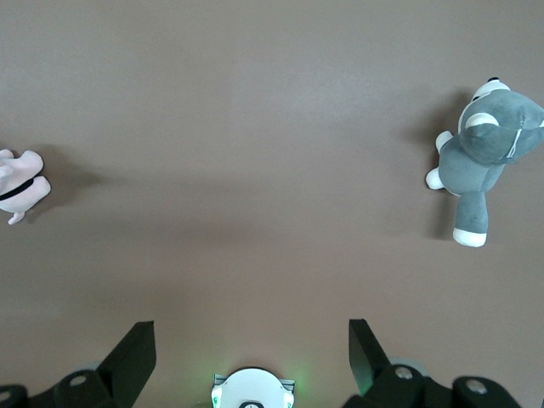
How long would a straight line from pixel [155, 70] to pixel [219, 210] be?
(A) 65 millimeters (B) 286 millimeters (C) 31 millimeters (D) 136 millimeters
(B) 286 millimeters
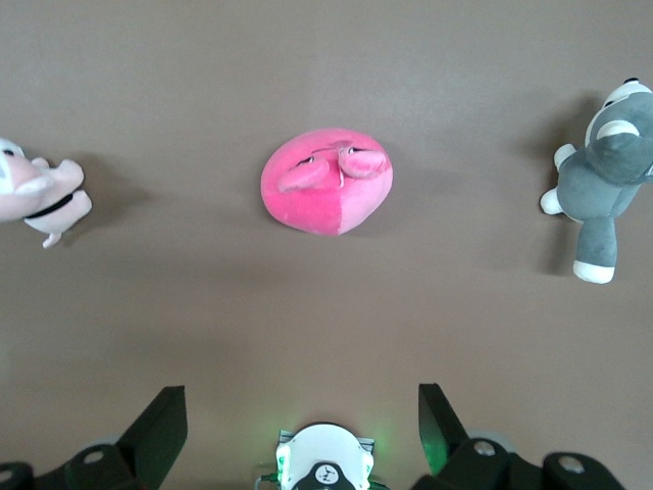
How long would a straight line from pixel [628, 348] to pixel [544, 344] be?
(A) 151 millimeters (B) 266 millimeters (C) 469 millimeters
(A) 151 millimeters
